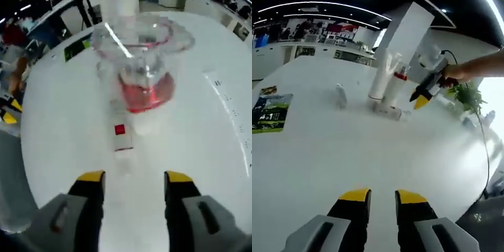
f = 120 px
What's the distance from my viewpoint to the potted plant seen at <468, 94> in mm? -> 781
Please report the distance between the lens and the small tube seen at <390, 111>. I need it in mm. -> 364
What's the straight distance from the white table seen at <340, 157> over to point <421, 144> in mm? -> 226
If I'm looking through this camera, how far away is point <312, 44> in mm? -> 1796
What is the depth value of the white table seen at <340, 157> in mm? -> 198
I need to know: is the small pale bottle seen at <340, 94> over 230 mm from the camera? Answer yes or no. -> Yes.
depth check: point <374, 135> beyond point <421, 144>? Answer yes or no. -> No.
